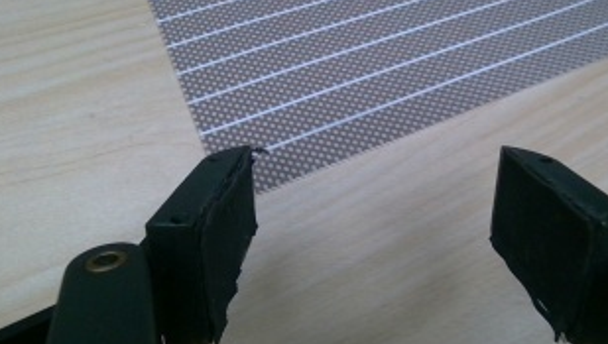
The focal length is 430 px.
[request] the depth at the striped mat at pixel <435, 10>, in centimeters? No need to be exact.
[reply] 15 centimeters
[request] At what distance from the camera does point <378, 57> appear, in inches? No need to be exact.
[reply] 6 inches
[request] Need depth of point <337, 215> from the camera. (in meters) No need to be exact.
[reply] 0.12 meters
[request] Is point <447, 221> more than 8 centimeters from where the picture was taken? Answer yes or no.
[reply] yes
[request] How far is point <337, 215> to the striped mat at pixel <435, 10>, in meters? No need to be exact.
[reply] 0.09 meters
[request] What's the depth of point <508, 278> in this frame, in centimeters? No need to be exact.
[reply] 11 centimeters
